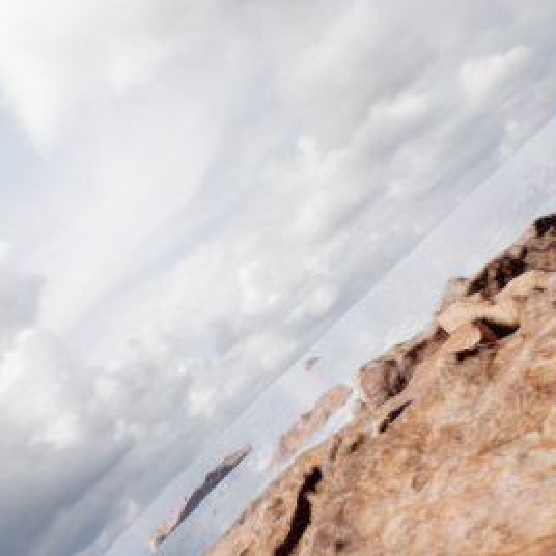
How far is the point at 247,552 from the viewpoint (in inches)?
2488

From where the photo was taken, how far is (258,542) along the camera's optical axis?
61.6 meters

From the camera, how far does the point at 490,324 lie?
77.5 metres

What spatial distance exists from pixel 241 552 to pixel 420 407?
24437 millimetres

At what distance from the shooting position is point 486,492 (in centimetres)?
2946

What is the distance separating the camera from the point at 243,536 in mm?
68106

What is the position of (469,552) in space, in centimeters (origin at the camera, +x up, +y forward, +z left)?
(-1099, 2640, -755)

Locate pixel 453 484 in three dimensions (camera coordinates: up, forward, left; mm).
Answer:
(-10242, 32702, -8524)

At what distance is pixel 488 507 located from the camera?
92.1ft

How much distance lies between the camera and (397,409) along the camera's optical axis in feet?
192

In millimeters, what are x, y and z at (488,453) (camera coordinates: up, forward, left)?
(-8727, 32852, -10259)

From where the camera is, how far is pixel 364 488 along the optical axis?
45421mm

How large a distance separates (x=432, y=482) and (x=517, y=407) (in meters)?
5.83

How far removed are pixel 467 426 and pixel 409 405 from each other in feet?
40.8

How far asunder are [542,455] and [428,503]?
23.0 ft

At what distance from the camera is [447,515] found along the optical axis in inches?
1188
